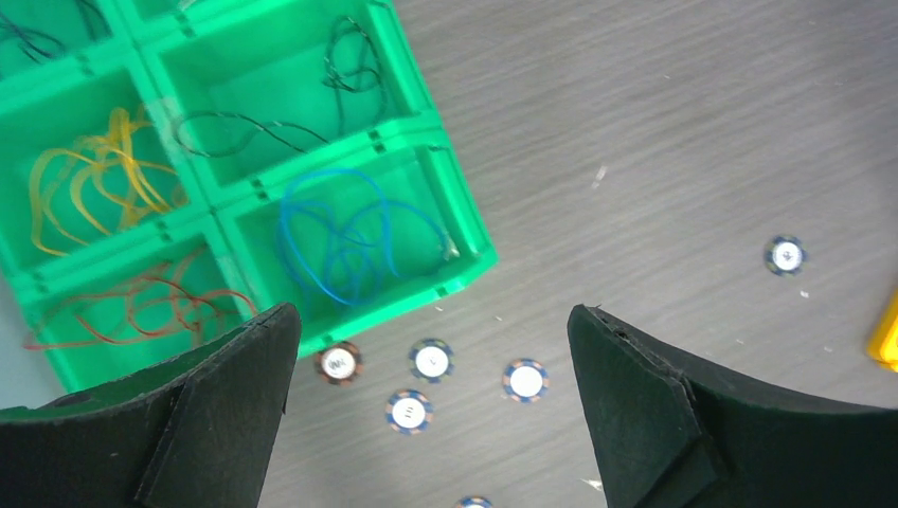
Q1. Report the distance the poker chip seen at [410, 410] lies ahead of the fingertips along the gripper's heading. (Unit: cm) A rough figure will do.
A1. 8

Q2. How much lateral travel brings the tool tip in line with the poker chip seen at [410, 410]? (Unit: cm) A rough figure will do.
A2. left: 3

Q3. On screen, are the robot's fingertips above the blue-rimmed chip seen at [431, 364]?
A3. yes

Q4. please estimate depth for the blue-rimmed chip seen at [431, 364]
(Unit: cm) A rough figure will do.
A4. 42

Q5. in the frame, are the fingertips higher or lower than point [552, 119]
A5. lower

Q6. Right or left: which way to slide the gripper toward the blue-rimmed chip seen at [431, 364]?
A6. left

